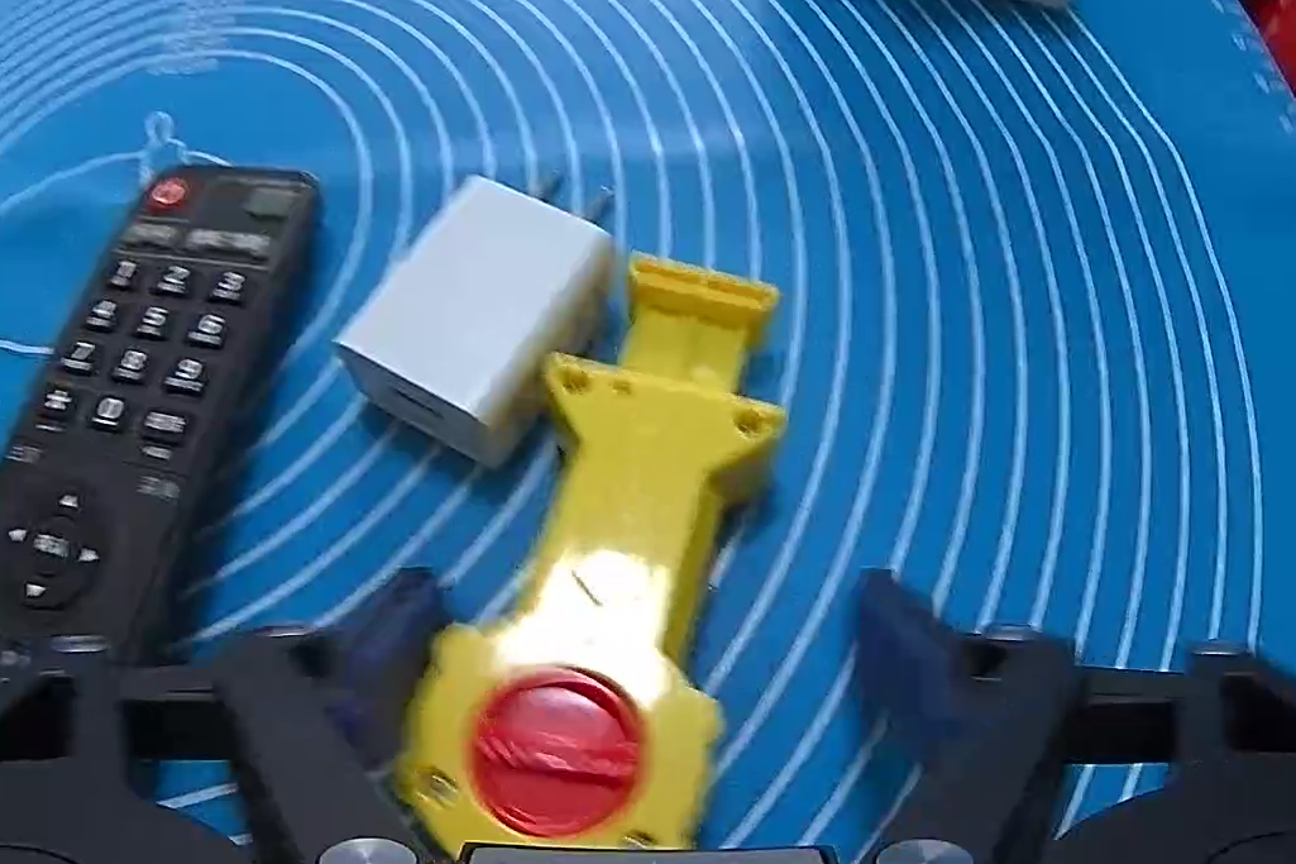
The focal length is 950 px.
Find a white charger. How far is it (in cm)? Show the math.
Position in the image: (482, 314)
Endpoints: (404, 422), (562, 210)
Size in pixels = sqrt((562 - 404)^2 + (422 - 210)^2) = 264 px
True size: about 5.0 cm
Depth = focal length * true size / size in pixels = 950 * 5.0 / 264 = 18.0 cm
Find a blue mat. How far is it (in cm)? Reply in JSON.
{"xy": [912, 243], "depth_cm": 20.6}
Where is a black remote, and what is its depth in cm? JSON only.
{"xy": [132, 394], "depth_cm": 16.4}
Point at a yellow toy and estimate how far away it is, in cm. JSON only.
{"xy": [627, 559], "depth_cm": 13.3}
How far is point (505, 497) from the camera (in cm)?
17.5
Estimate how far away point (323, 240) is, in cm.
20.5
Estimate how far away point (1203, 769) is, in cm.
6.2
